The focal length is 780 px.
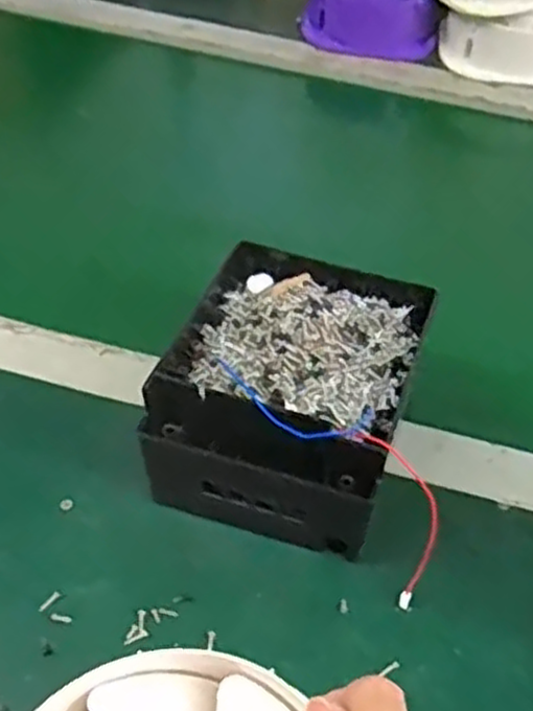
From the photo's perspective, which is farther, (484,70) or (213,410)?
(484,70)

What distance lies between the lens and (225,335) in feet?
1.36

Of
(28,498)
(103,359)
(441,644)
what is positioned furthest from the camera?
(103,359)

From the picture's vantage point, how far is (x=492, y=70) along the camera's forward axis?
2.456 ft

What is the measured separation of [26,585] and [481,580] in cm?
22.2

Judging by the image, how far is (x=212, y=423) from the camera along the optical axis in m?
0.37

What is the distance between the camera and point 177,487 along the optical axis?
38.8cm

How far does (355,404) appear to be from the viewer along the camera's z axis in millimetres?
381

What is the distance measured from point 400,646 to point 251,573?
82mm

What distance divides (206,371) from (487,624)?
7.38 inches

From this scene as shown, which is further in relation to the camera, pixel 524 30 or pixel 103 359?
pixel 524 30

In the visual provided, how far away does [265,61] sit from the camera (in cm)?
79.4

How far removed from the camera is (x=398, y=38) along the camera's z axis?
79.7 centimetres

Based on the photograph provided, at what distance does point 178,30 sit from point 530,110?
0.38m

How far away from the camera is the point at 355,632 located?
1.187 feet

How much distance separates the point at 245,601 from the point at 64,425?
0.486 ft

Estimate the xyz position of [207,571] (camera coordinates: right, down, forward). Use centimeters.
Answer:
(-2.9, 10.8, 38.6)

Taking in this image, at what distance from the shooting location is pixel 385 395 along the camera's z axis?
384 millimetres

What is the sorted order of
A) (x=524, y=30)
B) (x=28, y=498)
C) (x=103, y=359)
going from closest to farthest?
(x=28, y=498), (x=103, y=359), (x=524, y=30)

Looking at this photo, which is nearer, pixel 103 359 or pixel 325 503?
pixel 325 503

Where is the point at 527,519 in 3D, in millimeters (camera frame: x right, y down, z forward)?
(140, 88, 403)

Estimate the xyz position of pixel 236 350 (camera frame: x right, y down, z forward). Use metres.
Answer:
(-0.015, -0.002, 0.405)

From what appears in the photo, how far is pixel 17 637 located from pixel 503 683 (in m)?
0.22
